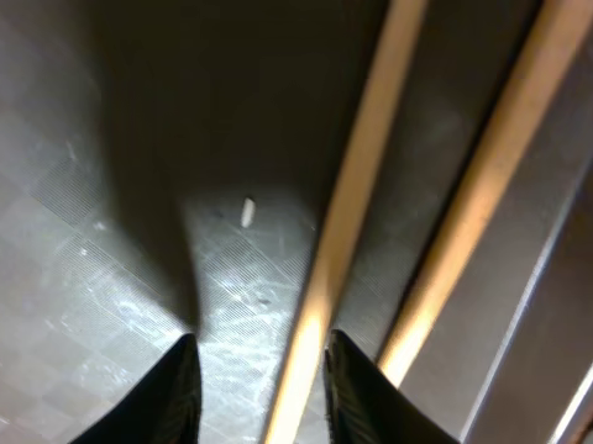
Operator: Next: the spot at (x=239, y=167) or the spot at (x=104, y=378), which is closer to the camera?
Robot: the spot at (x=239, y=167)
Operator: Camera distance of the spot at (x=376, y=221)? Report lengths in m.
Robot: about 0.093 m
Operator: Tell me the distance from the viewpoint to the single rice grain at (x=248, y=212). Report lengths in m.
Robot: about 0.088 m
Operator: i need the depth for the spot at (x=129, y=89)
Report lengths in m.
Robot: about 0.074 m
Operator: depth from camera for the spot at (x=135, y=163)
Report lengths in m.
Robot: about 0.080 m
